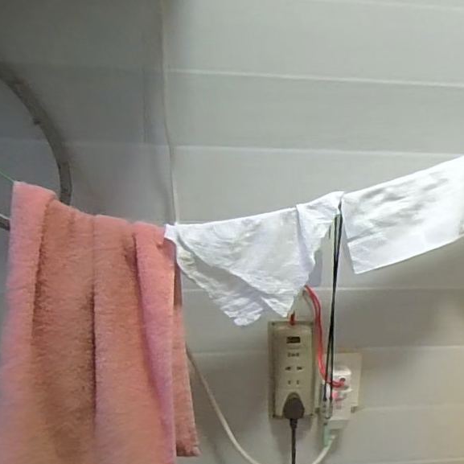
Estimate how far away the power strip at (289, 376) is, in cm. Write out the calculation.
Endpoints: (287, 321), (290, 419)
Actual size ≈ 14.8 cm
Apparent size = √((290 − 287)² + (419 − 321)²) = 98 px
Focal length ≈ 490 px
Distance = focal length × actual size ÷ apparent size = 490 × 14.8 ÷ 98 = 74.0 cm
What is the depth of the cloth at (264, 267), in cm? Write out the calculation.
Endpoints: (164, 228), (343, 193)
Actual size ≈ 21.6 cm
Apparent size = √((343 − 164)² + (228 − 193)²) = 182 px
Distance = focal length × actual size ÷ apparent size = 490 × 21.6 ÷ 182 = 58.2 cm
